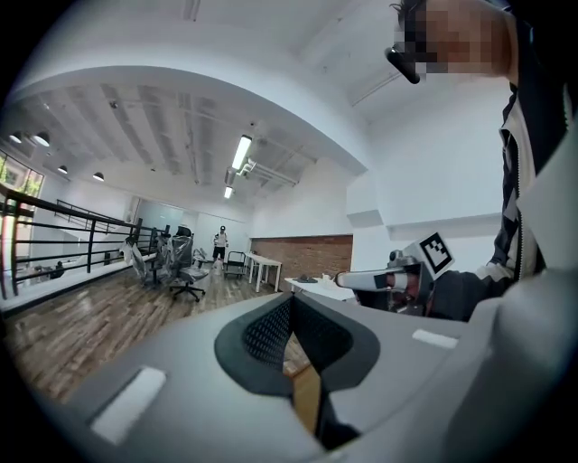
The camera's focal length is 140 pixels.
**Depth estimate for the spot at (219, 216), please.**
roughly 17.0 ft

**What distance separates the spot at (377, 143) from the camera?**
roughly 5.0 ft

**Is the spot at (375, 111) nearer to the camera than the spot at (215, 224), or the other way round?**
the spot at (375, 111)

